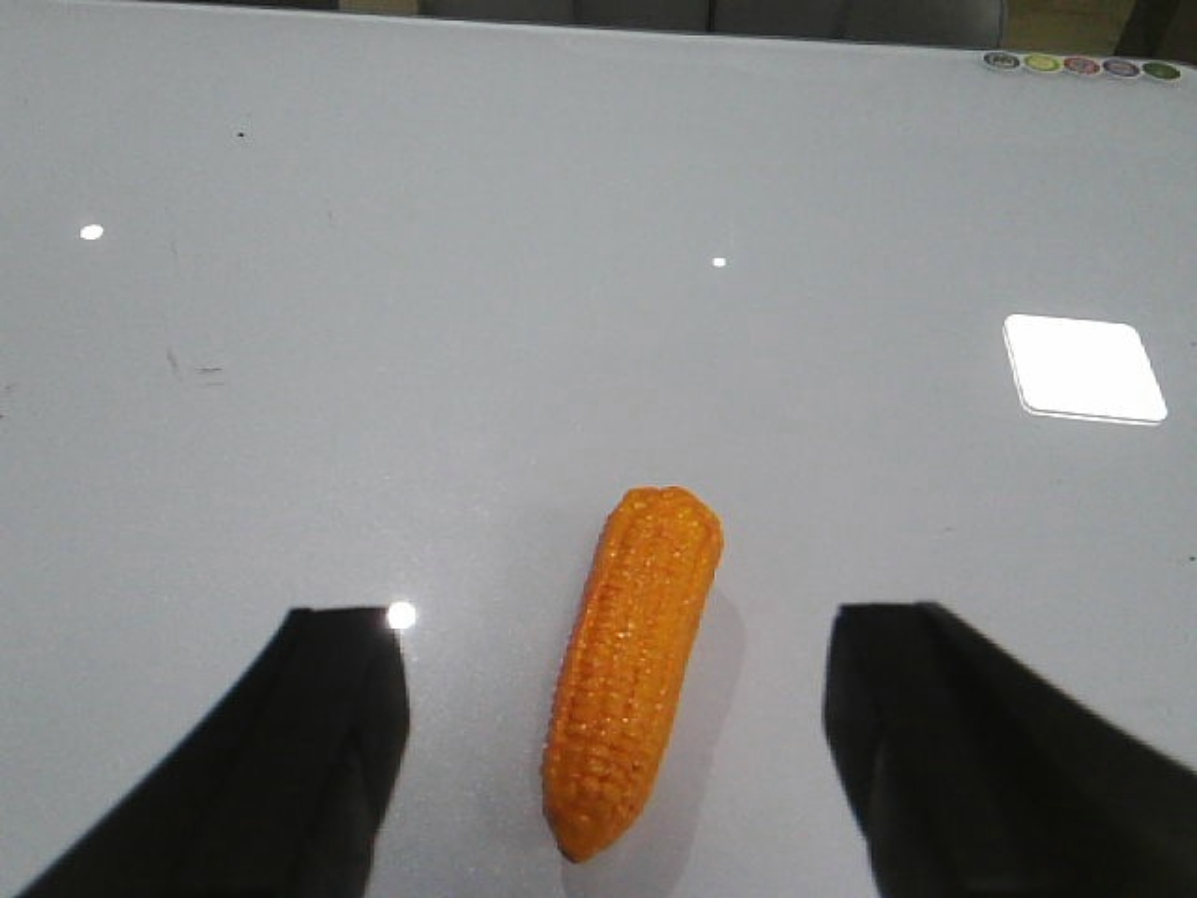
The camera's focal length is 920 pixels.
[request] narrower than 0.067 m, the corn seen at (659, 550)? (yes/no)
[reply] yes
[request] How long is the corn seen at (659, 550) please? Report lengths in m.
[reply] 0.134 m
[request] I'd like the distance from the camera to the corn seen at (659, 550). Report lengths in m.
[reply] 0.334 m
